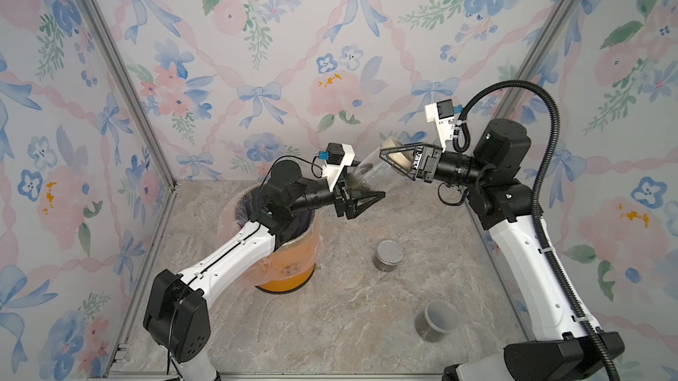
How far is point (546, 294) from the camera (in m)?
0.428
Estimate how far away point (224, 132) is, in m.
1.090
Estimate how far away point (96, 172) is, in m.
0.825
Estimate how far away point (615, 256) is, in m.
0.654
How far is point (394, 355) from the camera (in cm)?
82.6
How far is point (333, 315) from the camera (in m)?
0.892
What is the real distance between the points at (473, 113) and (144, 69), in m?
1.068
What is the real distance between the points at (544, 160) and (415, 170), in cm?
17.9
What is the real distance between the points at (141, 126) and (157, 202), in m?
0.298
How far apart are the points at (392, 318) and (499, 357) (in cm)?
37.6
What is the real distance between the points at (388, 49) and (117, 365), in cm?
116.3
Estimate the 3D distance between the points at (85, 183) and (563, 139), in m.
1.231
